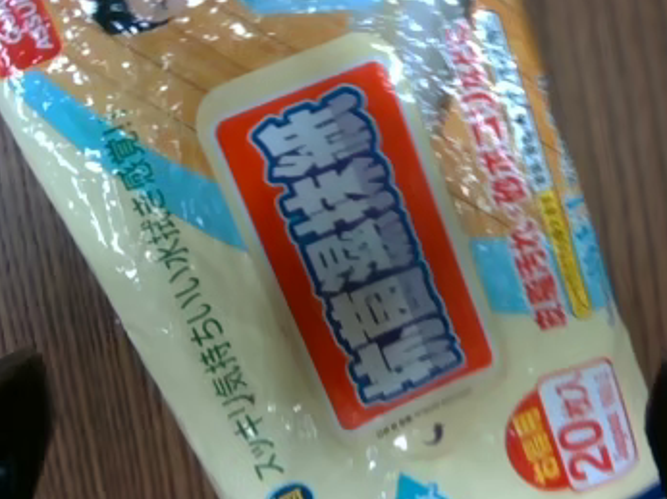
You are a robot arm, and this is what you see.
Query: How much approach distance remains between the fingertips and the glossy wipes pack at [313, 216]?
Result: 2.3 in.
